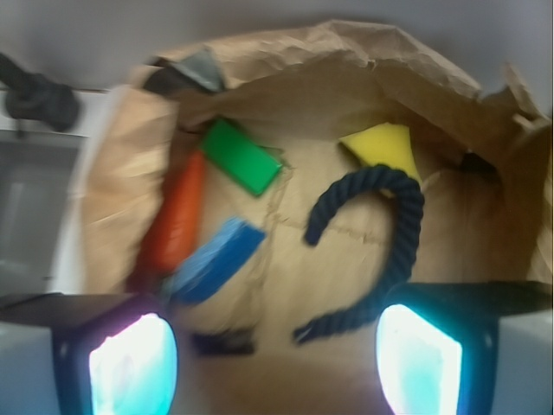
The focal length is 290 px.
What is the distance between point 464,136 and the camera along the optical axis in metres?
0.172

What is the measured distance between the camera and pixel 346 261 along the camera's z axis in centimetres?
22.4

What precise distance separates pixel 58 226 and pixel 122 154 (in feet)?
0.598

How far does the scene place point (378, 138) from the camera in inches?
8.04

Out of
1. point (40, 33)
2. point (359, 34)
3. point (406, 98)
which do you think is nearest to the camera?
point (359, 34)

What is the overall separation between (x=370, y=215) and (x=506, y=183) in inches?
3.71

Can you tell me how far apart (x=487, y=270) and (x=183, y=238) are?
0.767 feet

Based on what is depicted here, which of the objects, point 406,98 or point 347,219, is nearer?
point 406,98

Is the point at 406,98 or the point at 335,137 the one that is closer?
the point at 406,98

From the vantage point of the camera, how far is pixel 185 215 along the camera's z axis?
0.213 metres

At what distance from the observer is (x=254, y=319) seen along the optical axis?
219 millimetres

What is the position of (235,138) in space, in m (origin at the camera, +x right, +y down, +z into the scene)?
(-0.022, -0.057, 0.221)

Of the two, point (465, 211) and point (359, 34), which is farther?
point (465, 211)

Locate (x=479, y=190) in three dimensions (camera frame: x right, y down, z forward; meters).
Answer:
(0.171, -0.017, 0.215)

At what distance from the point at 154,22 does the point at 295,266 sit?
0.209 metres

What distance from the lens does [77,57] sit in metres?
0.233

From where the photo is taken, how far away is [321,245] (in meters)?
0.227

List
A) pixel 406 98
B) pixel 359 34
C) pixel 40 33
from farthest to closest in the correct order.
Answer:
pixel 40 33, pixel 406 98, pixel 359 34

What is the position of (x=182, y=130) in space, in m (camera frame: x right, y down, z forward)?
(-0.066, -0.066, 0.230)

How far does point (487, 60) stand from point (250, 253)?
22.1cm

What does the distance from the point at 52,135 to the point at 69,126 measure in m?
0.022

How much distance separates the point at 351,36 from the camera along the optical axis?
143 millimetres

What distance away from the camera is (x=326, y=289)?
0.221m
